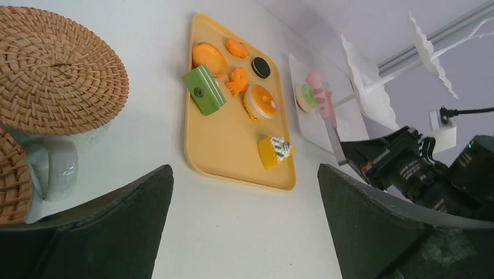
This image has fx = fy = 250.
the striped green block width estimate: 4 centimeters
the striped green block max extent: 7 centimeters
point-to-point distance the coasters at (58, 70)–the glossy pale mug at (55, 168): 7 centimeters
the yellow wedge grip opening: 5 centimeters
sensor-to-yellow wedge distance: 41 centimeters
